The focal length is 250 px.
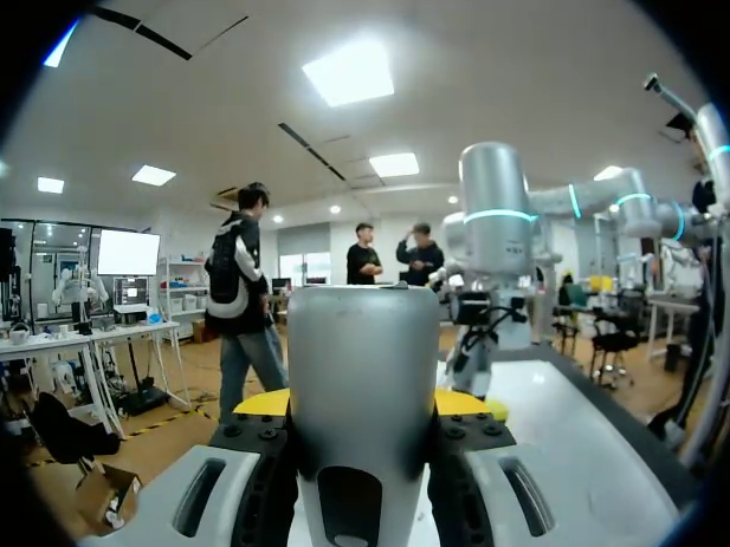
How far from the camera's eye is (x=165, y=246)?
349.8 cm

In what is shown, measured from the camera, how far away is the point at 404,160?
306.7cm

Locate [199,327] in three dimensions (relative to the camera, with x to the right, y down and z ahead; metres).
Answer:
(-2.862, 0.908, 3.574)

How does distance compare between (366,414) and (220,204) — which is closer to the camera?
(366,414)

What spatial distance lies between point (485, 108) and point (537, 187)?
2420 millimetres

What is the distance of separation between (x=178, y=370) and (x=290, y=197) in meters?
3.395

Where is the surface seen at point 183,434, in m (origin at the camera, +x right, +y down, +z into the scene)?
(-1.258, 1.090, 1.114)

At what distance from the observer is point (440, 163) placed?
3201 mm

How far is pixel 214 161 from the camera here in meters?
2.590

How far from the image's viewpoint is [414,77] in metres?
1.582

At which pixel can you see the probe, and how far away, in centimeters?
(365, 392), 6.6 centimeters

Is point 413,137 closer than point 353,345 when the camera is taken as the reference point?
No

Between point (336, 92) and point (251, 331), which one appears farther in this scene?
point (336, 92)

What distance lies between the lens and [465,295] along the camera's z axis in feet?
0.966

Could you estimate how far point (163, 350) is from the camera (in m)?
2.891

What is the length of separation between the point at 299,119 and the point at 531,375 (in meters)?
2.674

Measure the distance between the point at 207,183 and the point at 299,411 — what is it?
13.639 feet

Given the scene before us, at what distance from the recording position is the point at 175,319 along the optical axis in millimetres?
3518
